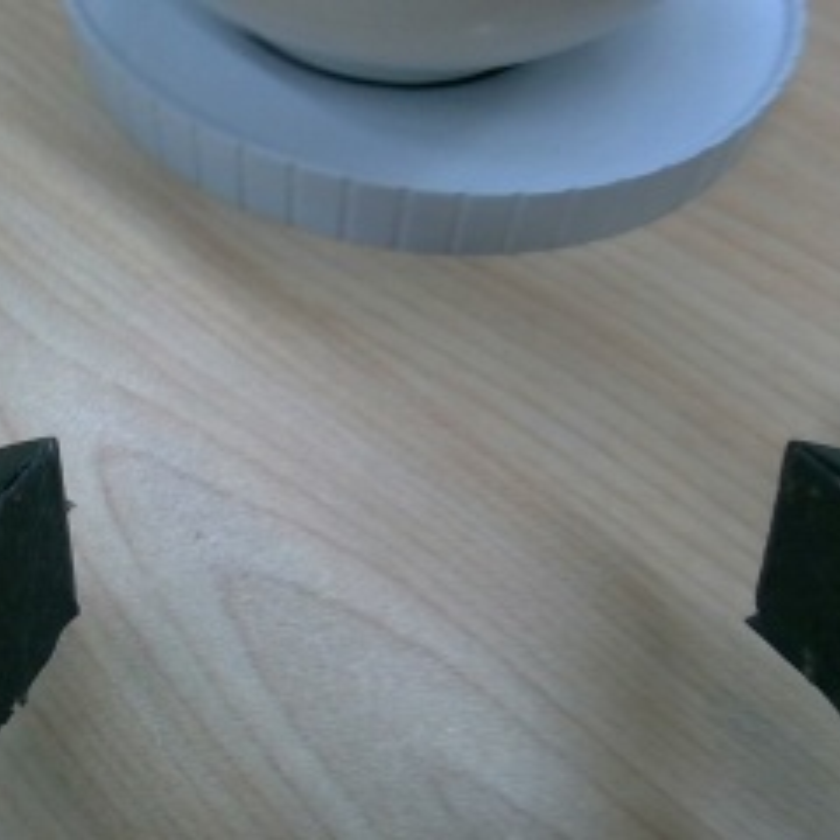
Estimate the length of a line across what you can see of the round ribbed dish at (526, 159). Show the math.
Actual span ≈ 12.3 cm
Opposite edges: (124, 126), (750, 126)
Span in pixels = 750 - 124 = 626 px
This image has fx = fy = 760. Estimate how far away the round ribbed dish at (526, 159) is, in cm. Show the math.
Distance from the camera = focal length × actual span / span in pixels = 760 × 12.3 / 626 = 14.9 cm
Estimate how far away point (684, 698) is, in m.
0.107
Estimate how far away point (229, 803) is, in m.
0.097
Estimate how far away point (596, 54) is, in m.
0.156
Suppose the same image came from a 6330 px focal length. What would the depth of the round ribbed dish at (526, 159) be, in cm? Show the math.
Distance from the camera = focal length × actual span / span in pixels = 6330 × 12.3 / 626 = 124.4 cm
